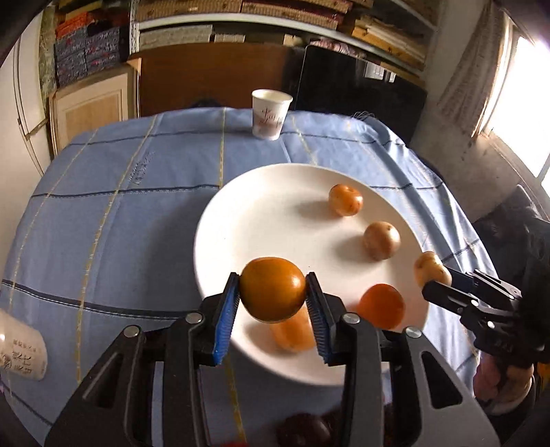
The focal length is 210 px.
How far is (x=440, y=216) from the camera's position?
326 mm

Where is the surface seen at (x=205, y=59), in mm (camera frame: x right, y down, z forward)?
(-338, -850, 788)

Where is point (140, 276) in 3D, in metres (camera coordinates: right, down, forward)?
(-0.132, 0.050, 0.179)

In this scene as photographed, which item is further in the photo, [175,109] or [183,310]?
[175,109]

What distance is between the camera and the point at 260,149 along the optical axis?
0.349 metres

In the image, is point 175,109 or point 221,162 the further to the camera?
point 175,109

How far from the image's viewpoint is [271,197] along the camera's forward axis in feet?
0.842

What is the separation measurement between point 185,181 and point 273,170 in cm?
12.2

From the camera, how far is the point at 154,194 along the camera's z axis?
0.248 metres

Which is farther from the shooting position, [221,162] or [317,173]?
[221,162]

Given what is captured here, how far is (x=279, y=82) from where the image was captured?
3.173ft

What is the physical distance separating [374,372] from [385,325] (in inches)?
5.05

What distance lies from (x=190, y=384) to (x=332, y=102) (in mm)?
1285

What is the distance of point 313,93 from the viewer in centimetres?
97.2

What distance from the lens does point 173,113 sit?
0.391 m

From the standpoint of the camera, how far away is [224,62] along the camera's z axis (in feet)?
2.703

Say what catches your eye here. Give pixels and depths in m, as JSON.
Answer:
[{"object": "orange-brown fruit", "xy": [273, 290], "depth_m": 0.107}, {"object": "white plate", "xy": [240, 224], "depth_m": 0.225}]

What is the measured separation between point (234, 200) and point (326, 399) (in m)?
0.219
